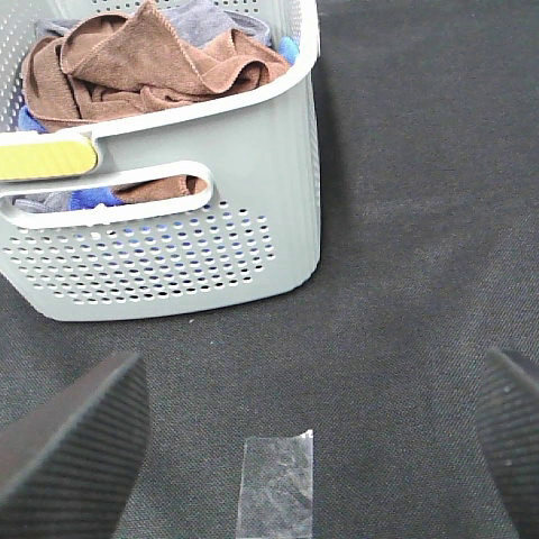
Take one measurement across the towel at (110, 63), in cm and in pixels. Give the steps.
Real size: about 19.6 cm
Endpoints: (24, 81), (248, 36)
Size in pixels = sqrt((248 - 24)^2 + (81 - 36)^2) = 228 px
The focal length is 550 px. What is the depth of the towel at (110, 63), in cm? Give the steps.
Distance = focal length * real size / size in pixels = 550 * 19.6 / 228 = 47.3 cm
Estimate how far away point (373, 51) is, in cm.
63.9
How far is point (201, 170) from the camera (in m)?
0.31
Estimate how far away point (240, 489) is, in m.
0.34
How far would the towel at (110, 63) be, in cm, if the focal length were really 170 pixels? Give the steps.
Distance = focal length * real size / size in pixels = 170 * 19.6 / 228 = 14.6 cm
